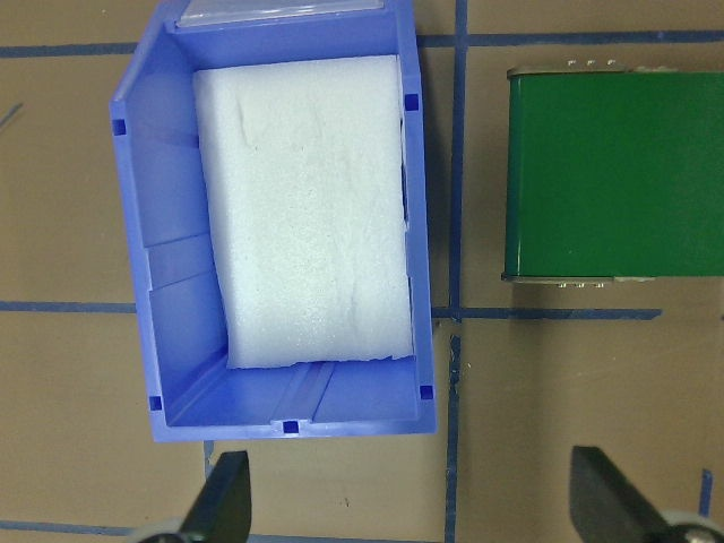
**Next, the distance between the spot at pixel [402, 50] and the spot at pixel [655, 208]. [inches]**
Best guess: 8.7 in.

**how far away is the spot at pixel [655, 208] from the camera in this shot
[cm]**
The depth is 39.2 cm.

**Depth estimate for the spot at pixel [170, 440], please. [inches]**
14.8 in or so.

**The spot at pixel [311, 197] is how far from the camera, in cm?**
Its depth is about 44.4 cm.

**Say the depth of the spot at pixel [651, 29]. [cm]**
43.7 cm or so.

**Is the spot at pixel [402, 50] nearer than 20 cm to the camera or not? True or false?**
false

